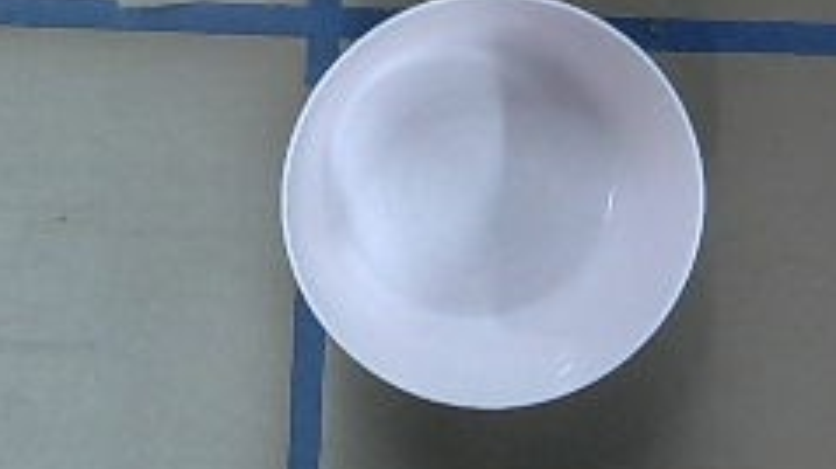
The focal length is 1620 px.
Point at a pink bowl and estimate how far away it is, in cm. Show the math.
Position in the image: (498, 194)
Edges: (281, 201), (704, 201)
Apparent span = 704 − 281 = 423 px
Real span ≈ 12.0 cm
Depth = focal length × real span / apparent span = 1620 × 12.0 / 423 = 46.0 cm
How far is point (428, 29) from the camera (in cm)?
47.6
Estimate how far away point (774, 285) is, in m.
0.505
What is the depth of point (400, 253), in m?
0.502
